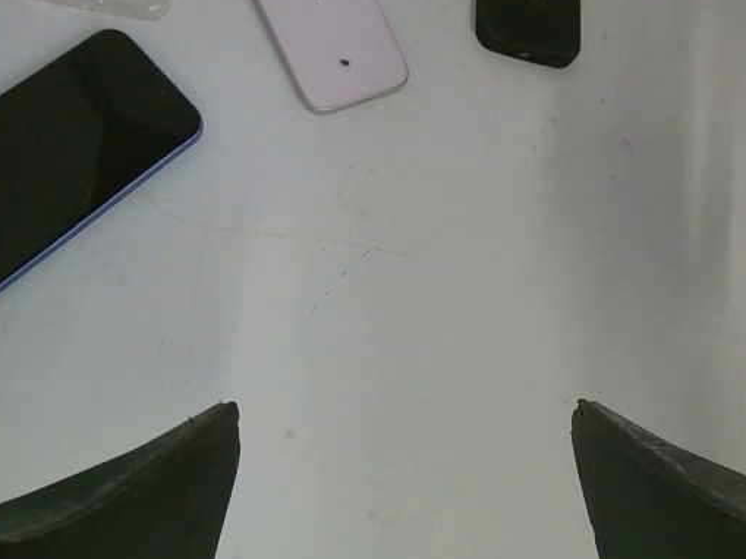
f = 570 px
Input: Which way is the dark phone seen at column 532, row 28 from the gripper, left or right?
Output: right
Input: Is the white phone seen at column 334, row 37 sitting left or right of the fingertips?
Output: left
